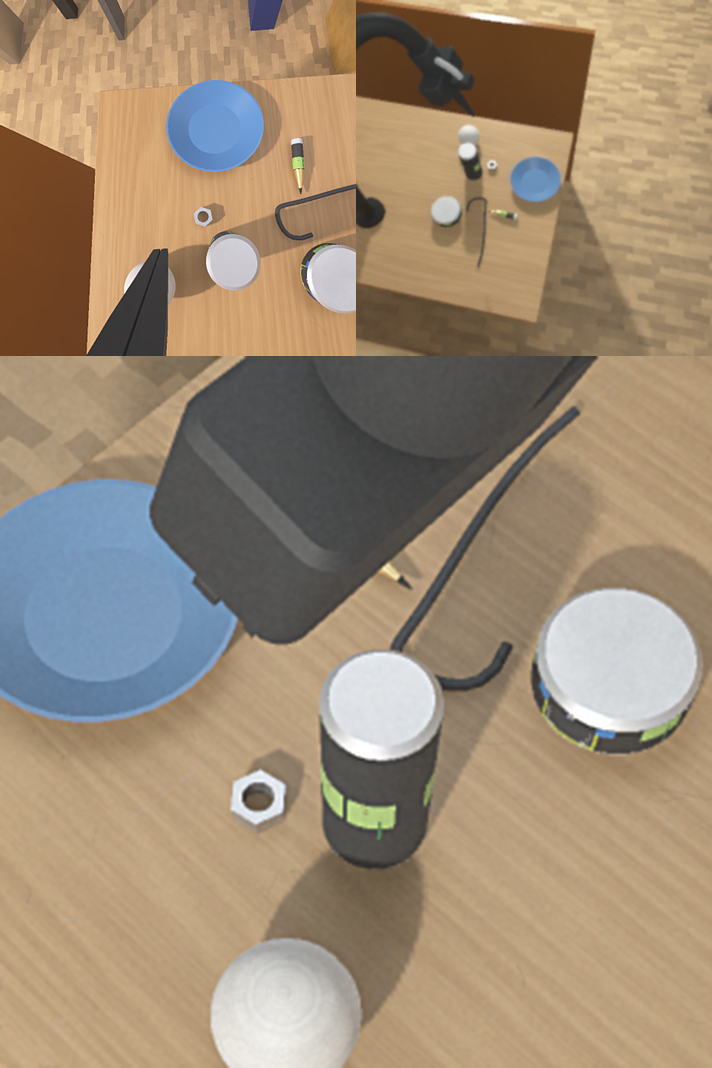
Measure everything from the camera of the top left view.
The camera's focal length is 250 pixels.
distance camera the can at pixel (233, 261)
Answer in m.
Around 0.234 m.
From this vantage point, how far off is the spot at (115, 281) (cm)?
Around 38.0 cm.
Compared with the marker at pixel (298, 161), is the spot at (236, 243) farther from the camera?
No.
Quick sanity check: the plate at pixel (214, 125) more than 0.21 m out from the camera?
Yes.
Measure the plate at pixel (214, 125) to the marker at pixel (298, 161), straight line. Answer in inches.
Around 5.5 in.
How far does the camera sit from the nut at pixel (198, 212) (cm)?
Around 36.7 cm.
